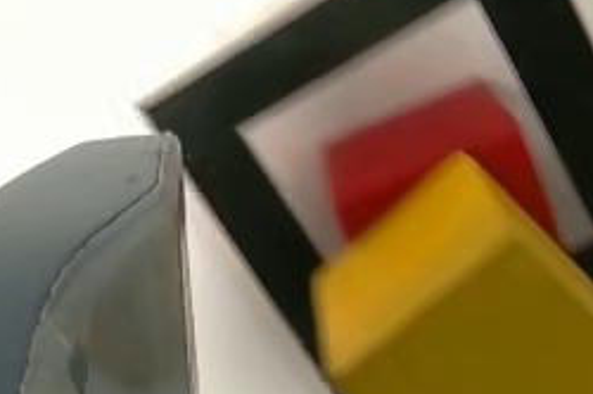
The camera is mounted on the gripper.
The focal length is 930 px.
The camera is 8.5 inches above the table.
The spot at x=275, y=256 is 0.0 inches above the table.
